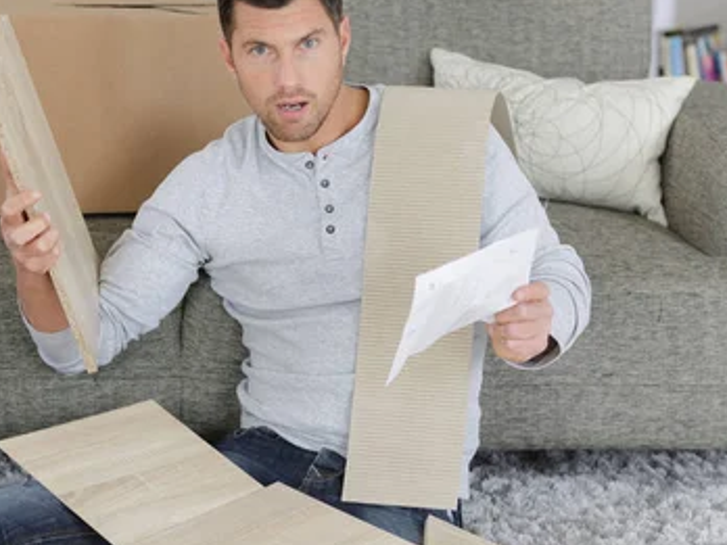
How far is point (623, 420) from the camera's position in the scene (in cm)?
260

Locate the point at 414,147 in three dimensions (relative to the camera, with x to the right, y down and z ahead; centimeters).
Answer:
(6, -16, 222)

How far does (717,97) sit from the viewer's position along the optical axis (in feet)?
9.75

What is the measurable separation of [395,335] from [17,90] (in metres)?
0.55

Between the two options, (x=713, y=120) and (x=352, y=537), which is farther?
(x=713, y=120)

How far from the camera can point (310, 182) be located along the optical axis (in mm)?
2224

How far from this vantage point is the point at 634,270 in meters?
2.58

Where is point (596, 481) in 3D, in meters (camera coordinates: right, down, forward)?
(0.35, 0.31, 2.68)

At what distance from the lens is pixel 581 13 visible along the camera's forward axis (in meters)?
3.08

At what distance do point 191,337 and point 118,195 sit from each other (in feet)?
1.02

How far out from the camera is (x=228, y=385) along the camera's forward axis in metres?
2.50

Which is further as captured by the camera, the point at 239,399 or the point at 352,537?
the point at 239,399

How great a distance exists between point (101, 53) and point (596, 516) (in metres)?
0.98

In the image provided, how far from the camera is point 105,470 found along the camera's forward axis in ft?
7.03

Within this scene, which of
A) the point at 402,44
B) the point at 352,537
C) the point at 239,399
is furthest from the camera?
the point at 402,44

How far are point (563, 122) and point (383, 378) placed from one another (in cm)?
81

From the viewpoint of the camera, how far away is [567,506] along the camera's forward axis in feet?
8.49

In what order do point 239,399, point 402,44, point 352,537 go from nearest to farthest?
point 352,537 → point 239,399 → point 402,44

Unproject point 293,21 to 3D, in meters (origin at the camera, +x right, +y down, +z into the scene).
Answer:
(-0.08, -0.29, 2.10)

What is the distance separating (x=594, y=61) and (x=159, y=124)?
824mm

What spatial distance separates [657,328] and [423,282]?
2.72 feet

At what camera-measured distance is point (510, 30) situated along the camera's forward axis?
3072 mm

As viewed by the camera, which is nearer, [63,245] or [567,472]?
[63,245]
